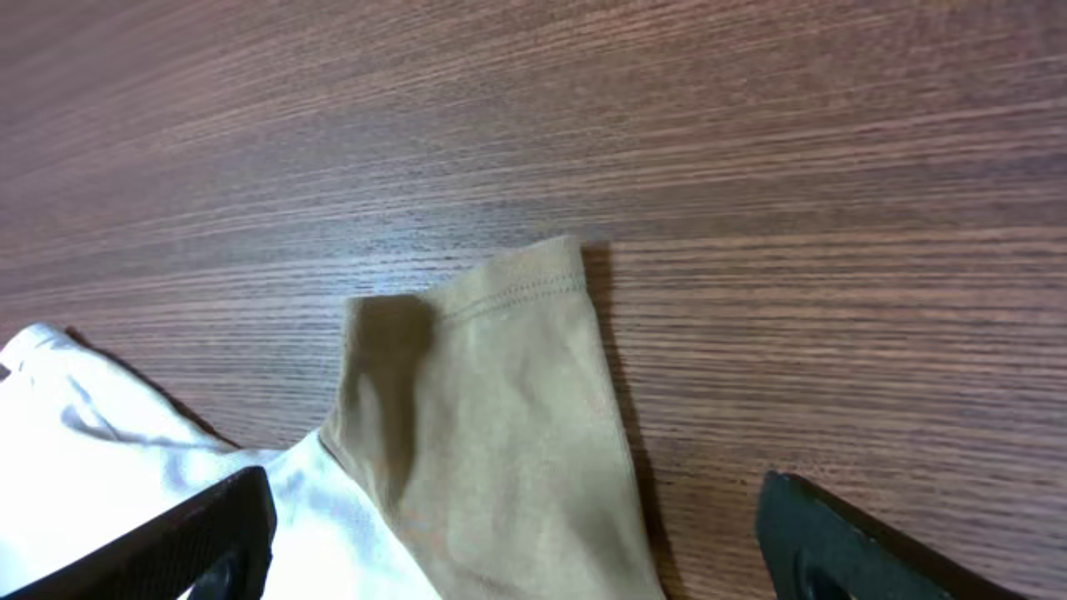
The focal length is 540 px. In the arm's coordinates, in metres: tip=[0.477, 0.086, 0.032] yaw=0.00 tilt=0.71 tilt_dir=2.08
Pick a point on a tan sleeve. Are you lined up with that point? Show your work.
Tan sleeve: at (472, 432)
Spot straight below the gripper: (592, 469)
Error right in the image ≈ -0.034 m
Error up in the image ≈ 0.007 m
Image right, in the arm's axes = (cos(yaw), sin(yaw)) = (cos(0.00), sin(0.00)) = (1.000, 0.000)
Image up, in the arm's axes = (-sin(yaw), cos(yaw)) = (0.000, 1.000)
Move = error right * image right + error up * image up = -0.034 * (1.000, 0.000) + 0.007 * (0.000, 1.000) = (-0.034, 0.007) m
New position = tip + move = (0.477, 0.086) + (-0.034, 0.007) = (0.443, 0.093) m
Length of the move = sqrt((-0.034)^2 + 0.007^2) = 0.035 m
Lined up (within 0.02 m)? 0.035 >= 0.02, so no
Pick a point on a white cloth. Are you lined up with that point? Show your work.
White cloth: at (105, 457)
Spot straight below the gripper: (592, 469)
Error right in the image ≈ -0.184 m
Error up in the image ≈ -0.007 m, after correcting for the viewing angle (in raw pixels, the point is above the landing spot)
Image right, in the arm's axes = (cos(yaw), sin(yaw)) = (cos(0.00), sin(0.00)) = (1.000, 0.000)
Image up, in the arm's axes = (-sin(yaw), cos(yaw)) = (0.000, 1.000)
Move = error right * image right + error up * image up = -0.184 * (1.000, 0.000) + (-0.007) * (0.000, 1.000) = (-0.184, -0.007) m
New position = tip + move = (0.477, 0.086) + (-0.184, -0.007) = (0.293, 0.079) m
Length of the move = sqrt((-0.184)^2 + (-0.007)^2) = 0.184 m
Lined up (within 0.02 m)? 0.184 >= 0.02, so no
